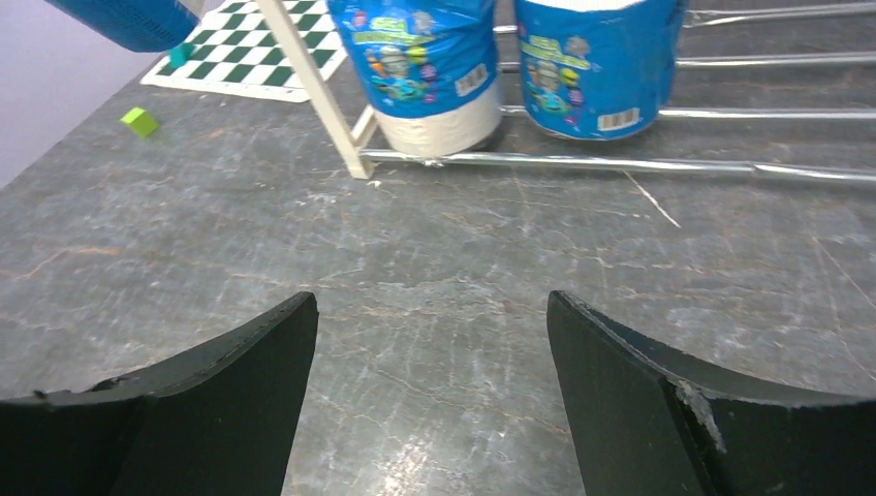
Input: As a diptych made by cutting this image in two, which panel omits the roll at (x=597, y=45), right or left?
Output: Left.
Input: Turning the photo upside down by spinning it 180 degrees, on which side would the roll appear, left or right?
Output: Left.
